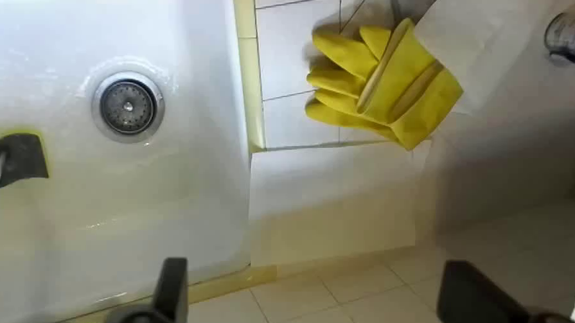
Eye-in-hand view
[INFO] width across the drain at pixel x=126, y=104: 4.3 in.
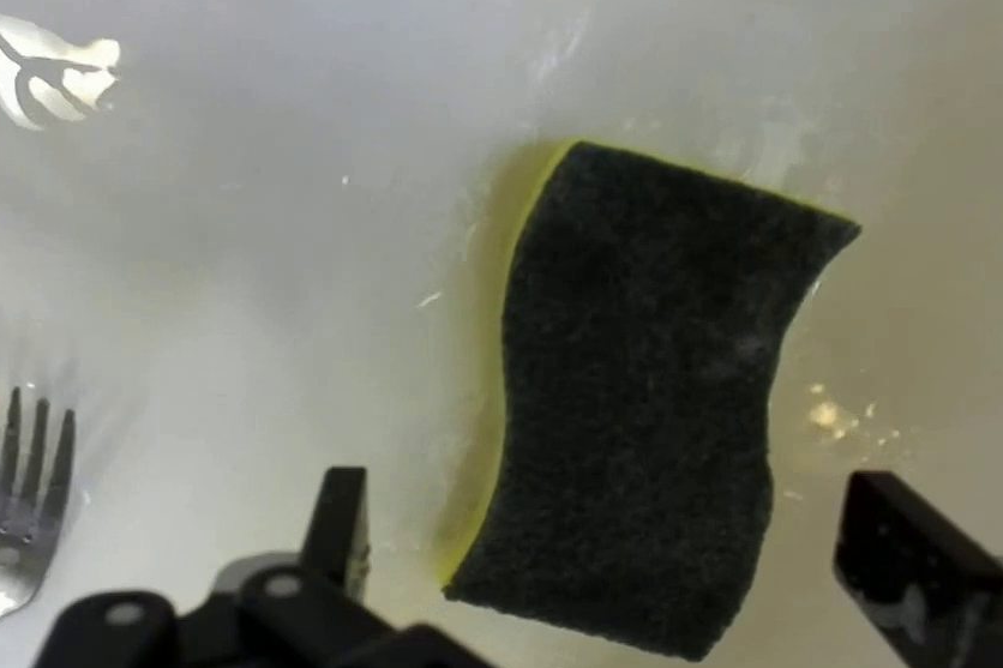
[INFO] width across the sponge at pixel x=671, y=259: 2.7 in.
